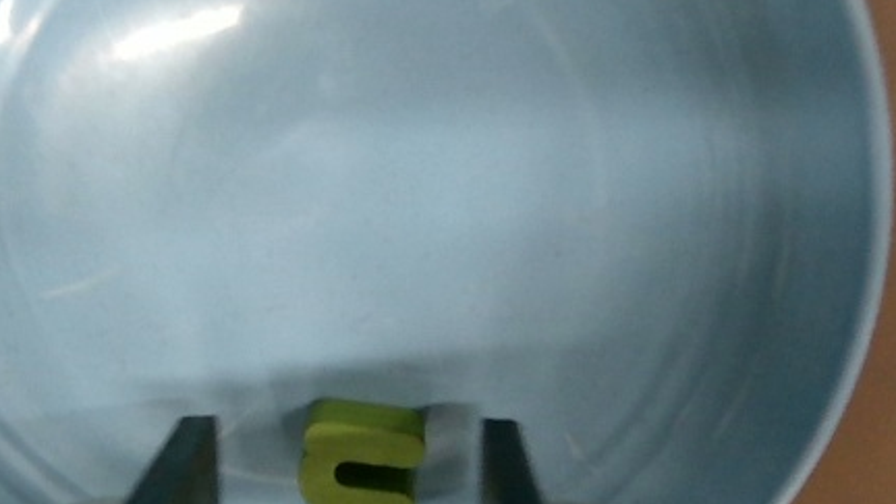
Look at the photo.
1. What is the depth value of the yellow-green foam letter @ (361,461)?
0.158 meters
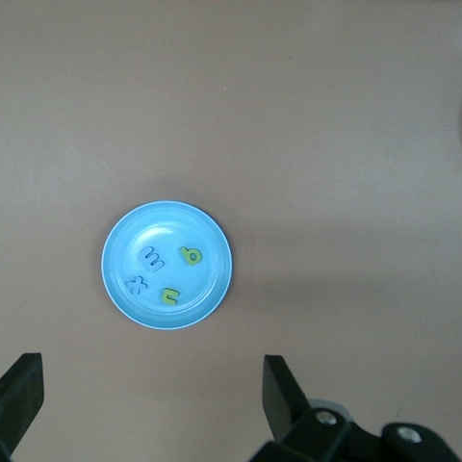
2. What is the depth value of the blue plate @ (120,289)?
0.591 meters
